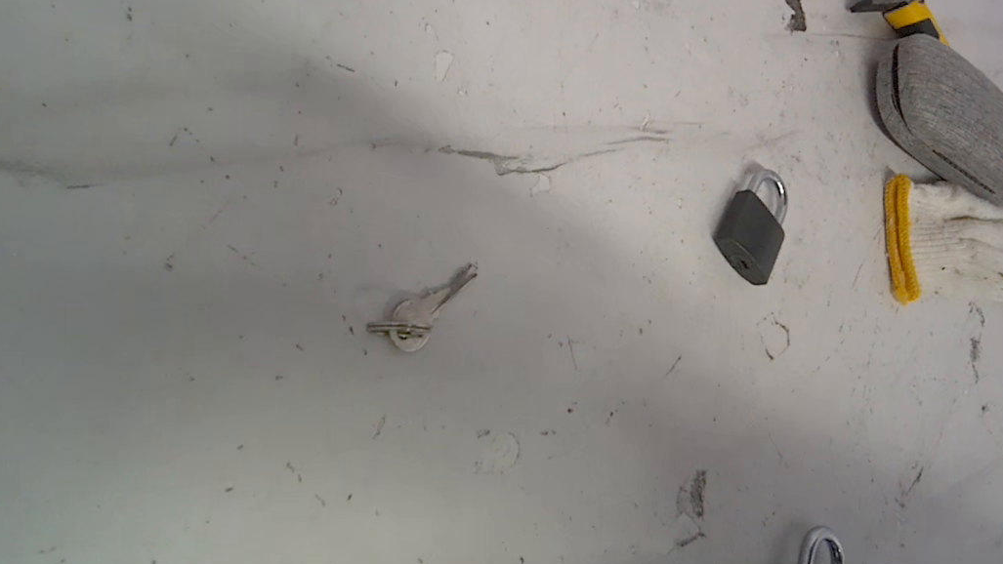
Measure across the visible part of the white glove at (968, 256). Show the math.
Real span ≈ 6.4 cm
Edges: (967, 298), (971, 194)
Span in pixels = √((971 - 967)² + (298 - 194)²) = 104 px
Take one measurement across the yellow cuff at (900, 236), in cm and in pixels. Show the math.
Real span ≈ 6.9 cm
Edges: (896, 176), (906, 303)
Span in pixels = √((906 - 896)² + (303 - 176)²) = 127 px
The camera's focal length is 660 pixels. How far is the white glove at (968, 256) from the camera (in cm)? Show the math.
Distance from the camera = focal length × real span / span in pixels = 660 × 6.4 / 104 = 40.6 cm
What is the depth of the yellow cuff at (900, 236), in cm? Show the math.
Distance from the camera = focal length × real span / span in pixels = 660 × 6.9 / 127 = 35.9 cm
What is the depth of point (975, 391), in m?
0.43
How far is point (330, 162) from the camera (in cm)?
20.8
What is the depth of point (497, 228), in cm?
23.9
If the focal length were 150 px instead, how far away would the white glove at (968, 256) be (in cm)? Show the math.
Distance from the camera = focal length × real span / span in pixels = 150 × 6.4 / 104 = 9.2 cm
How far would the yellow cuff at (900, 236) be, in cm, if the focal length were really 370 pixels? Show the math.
Distance from the camera = focal length × real span / span in pixels = 370 × 6.9 / 127 = 20.1 cm
